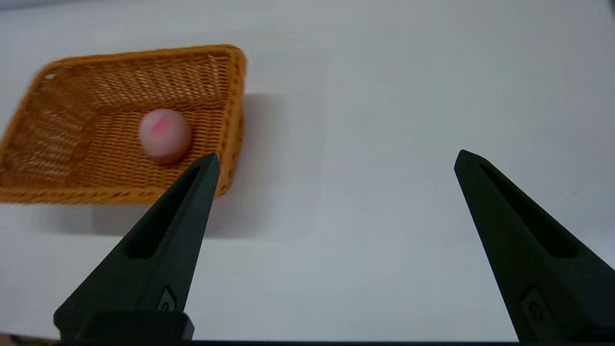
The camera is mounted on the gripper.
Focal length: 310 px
Let me check the distance from the peach at 165,134 to the basket at 120,125. Use centimeters. Round it.
=> 13 cm.
Point 168,39 is how far from point 276,185 in centimeters? Round it.
=> 34 cm.
Depth to the basket at 120,125, please. Use centimeters. Round it.
=> 44 cm.
I need to know: is point 168,39 nearer the camera than point 390,146 is?
=> No.
What is the distance between the camera and point 324,154 in centimeters? Round it.
=> 37 cm.
Pick the farther one: point 182,85 or point 197,284.
=> Point 182,85.
Please tell me the depth of the peach at 165,134 as seen from the camera. Use centimeters. Round it.
=> 37 cm.
